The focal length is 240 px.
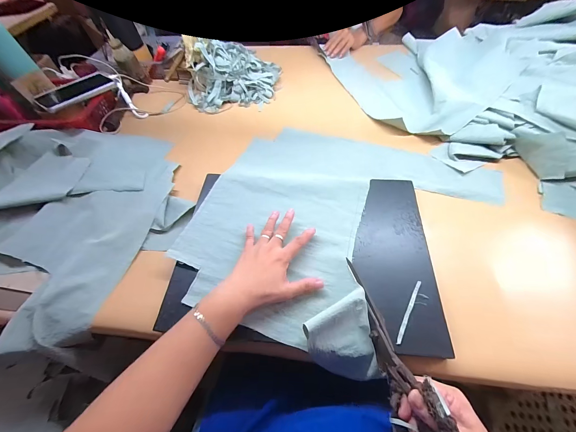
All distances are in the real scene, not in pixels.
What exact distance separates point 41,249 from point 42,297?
89mm

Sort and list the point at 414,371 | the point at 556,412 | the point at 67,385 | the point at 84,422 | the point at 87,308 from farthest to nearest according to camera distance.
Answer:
the point at 556,412 → the point at 67,385 → the point at 87,308 → the point at 414,371 → the point at 84,422

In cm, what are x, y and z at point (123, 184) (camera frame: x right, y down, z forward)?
(-33.0, -6.3, 49.1)

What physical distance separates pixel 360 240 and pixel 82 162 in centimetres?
57.6

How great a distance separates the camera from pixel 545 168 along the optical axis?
47.1 centimetres

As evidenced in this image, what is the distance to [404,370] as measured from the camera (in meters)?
0.274

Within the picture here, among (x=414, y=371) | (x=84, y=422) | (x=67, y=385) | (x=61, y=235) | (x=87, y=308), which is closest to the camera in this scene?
(x=84, y=422)

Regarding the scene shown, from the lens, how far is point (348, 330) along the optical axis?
0.326 meters

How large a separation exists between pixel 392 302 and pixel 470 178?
1.045 ft

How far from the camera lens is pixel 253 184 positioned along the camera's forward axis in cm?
46.8

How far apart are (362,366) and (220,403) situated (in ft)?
0.869

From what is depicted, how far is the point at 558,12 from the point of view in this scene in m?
0.609

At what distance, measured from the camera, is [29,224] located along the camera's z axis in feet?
1.419

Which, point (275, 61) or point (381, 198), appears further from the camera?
point (275, 61)

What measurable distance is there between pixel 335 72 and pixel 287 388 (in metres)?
0.810

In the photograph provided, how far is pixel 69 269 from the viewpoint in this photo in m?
0.406

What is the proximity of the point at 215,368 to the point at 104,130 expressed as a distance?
595 millimetres

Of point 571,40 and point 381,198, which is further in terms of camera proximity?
point 571,40

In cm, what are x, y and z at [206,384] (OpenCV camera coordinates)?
(-13.7, 28.2, 40.9)

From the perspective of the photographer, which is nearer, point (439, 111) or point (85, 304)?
point (85, 304)

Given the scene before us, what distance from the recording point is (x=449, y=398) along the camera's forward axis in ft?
0.871

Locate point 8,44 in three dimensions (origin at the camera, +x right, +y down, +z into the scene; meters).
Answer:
(-0.577, -0.353, 0.505)

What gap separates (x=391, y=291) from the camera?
14.33 inches
